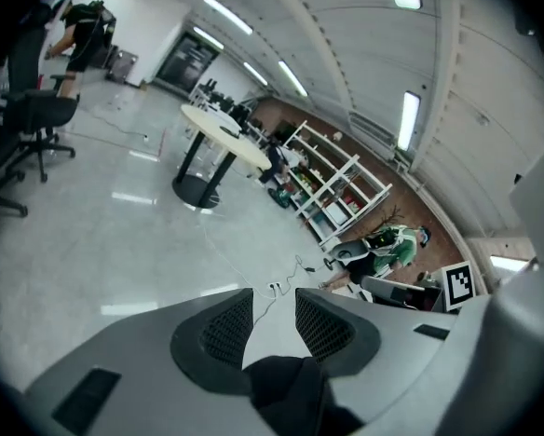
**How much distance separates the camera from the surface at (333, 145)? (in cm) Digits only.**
311.8

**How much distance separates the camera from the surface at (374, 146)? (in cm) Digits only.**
276.3

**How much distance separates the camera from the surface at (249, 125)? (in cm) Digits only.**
518.7

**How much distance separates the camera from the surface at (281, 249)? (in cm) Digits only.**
186.6

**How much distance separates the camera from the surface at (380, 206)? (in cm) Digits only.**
287.7

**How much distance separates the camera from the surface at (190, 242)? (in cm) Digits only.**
101.0

